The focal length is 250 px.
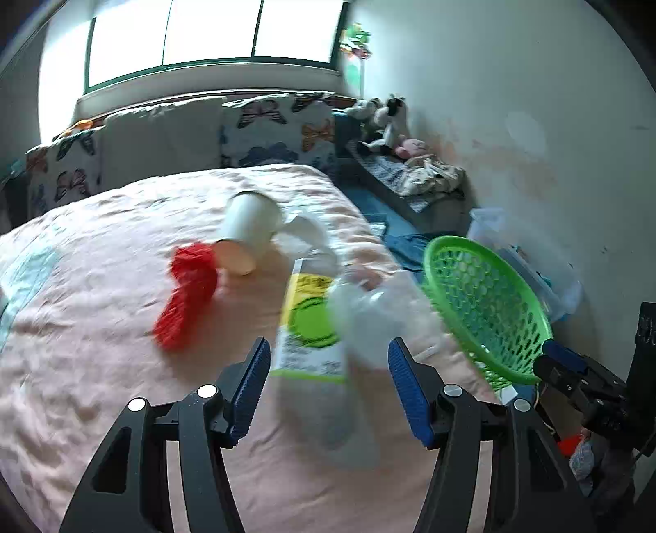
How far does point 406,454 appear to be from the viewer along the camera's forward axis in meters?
0.160

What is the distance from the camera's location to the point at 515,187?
0.744 meters

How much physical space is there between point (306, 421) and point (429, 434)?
13.6cm

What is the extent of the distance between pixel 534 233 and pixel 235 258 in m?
1.012

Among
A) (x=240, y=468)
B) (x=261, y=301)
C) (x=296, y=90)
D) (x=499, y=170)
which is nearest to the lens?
(x=240, y=468)

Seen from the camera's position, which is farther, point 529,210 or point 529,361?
point 529,210

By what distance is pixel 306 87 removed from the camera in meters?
1.528

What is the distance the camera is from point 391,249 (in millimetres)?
865

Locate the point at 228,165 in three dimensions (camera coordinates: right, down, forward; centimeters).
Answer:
(-43.0, -50.0, 97.0)

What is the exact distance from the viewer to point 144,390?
156 mm

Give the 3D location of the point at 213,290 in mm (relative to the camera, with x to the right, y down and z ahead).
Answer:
(-104, 10, 217)

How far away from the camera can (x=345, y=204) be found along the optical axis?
0.420 metres

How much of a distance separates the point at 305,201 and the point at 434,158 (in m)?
0.934

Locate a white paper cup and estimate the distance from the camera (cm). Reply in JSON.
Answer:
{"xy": [250, 229], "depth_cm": 25.0}

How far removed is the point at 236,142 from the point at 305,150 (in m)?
0.326

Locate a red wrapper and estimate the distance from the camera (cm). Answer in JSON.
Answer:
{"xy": [190, 287], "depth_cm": 19.8}

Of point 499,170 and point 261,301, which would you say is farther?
point 499,170

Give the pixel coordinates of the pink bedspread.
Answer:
(102, 328)

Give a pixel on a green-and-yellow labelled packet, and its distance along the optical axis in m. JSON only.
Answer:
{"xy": [308, 323], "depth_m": 0.188}

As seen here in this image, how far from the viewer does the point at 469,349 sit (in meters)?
0.234

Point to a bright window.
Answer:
(213,32)

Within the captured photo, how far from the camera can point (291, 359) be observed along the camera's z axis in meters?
0.165

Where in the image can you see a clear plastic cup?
(369, 315)
